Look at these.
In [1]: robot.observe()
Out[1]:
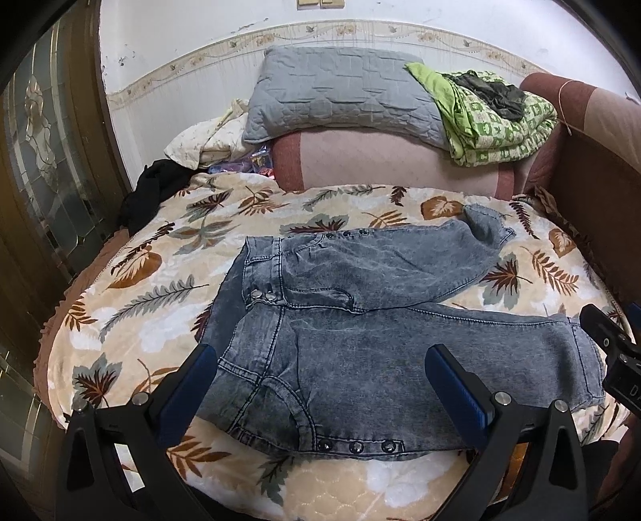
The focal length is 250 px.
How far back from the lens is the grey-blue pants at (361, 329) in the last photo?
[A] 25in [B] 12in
[B]
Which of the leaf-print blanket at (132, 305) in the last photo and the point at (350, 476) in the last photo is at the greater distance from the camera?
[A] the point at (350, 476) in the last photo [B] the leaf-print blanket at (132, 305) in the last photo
[B]
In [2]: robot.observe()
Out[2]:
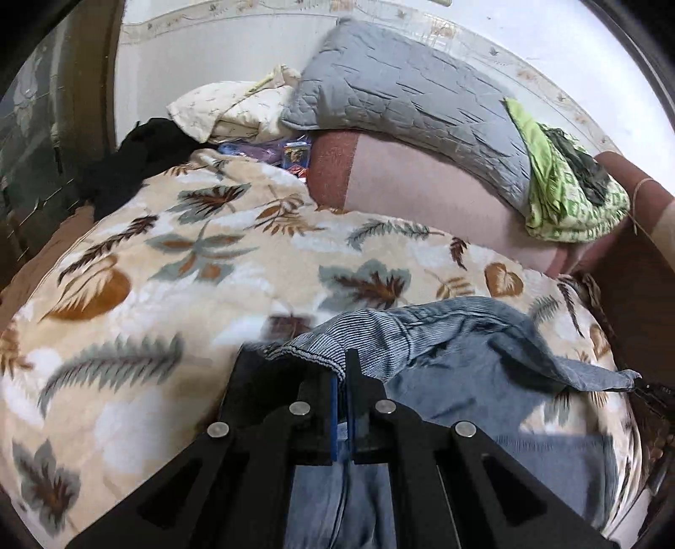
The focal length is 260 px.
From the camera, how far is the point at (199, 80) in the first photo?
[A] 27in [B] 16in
[A]
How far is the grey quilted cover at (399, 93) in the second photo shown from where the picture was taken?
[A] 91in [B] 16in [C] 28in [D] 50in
[B]
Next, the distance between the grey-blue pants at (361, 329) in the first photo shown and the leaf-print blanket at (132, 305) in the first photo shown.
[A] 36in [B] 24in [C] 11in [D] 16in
[D]
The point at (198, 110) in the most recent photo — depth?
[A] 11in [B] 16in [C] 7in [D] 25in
[B]
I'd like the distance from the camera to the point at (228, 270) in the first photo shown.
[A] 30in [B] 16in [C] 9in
[B]
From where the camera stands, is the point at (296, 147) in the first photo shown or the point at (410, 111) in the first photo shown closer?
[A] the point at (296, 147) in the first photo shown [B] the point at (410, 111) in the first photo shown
[B]
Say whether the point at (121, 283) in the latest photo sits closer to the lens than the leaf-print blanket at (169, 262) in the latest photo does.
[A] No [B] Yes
[B]
